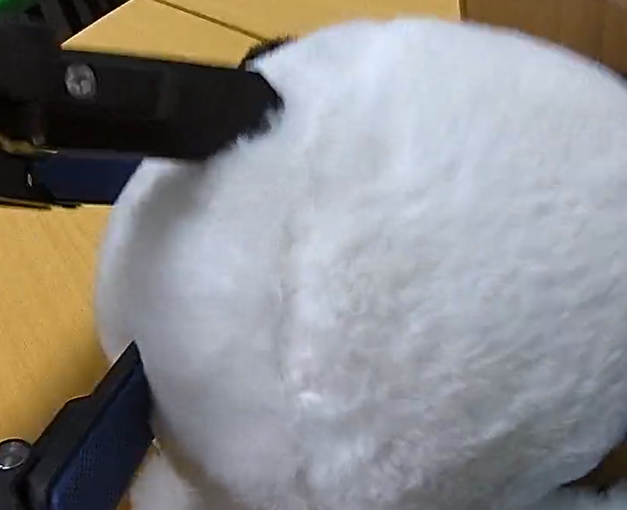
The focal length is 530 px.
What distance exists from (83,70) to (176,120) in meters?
0.02

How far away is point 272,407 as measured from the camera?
0.298 feet

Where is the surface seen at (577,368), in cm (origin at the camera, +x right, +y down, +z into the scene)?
(4.5, 2.1, 8.3)

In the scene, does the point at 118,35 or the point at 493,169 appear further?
the point at 118,35

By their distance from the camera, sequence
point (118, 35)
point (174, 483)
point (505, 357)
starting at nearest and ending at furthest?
point (505, 357)
point (174, 483)
point (118, 35)

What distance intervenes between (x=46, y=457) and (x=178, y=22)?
0.37 metres

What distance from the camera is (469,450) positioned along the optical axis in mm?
85

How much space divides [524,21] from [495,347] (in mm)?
147

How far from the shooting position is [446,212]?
8.7 centimetres

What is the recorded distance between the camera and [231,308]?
0.311 feet

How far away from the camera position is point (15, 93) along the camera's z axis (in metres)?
0.08

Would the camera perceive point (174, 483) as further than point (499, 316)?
Yes

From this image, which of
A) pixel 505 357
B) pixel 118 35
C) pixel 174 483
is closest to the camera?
pixel 505 357

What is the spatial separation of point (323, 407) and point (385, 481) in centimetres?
1.7

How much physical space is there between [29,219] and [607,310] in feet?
0.96

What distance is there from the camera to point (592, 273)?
0.08 metres

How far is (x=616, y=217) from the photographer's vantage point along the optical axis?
84 millimetres

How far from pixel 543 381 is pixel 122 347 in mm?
88

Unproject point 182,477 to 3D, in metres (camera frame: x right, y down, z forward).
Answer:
(-0.030, 0.049, 0.107)

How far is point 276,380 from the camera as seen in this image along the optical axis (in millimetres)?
90

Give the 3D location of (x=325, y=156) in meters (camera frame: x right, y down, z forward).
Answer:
(0.002, -0.018, 0.094)

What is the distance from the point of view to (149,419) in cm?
10.6

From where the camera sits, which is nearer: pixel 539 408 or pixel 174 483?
pixel 539 408
